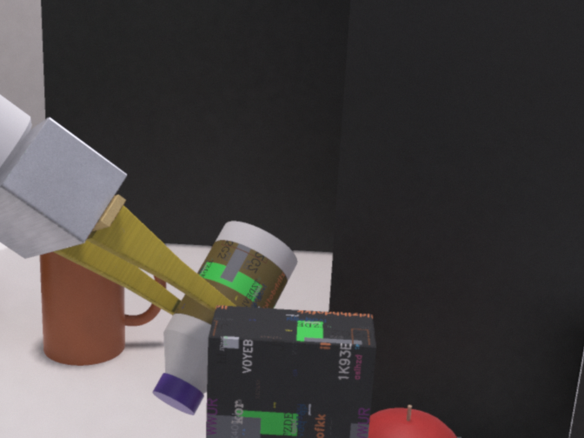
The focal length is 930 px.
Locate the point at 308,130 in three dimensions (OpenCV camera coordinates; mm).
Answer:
(18, -97, 1028)

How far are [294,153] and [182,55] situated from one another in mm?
162

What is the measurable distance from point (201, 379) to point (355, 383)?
0.149 meters

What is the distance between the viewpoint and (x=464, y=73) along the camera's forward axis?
24.94 inches

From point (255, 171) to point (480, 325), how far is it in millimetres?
417

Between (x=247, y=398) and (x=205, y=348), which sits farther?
(x=205, y=348)

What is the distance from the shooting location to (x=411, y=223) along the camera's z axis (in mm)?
674

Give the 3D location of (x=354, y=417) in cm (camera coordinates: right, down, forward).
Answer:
(3.1, 9.9, 46.3)

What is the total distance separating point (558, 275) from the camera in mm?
670

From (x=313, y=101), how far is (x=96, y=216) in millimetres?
539

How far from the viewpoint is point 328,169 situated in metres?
1.042

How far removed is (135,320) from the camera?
0.829 meters

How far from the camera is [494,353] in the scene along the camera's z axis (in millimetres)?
697

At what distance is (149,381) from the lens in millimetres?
782

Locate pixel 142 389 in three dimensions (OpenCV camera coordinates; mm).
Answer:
(-123, 140, 768)

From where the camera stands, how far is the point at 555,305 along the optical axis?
67.8cm

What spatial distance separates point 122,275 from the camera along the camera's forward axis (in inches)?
23.83

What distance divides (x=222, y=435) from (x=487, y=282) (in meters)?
0.282

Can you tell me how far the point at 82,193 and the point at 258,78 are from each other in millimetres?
527
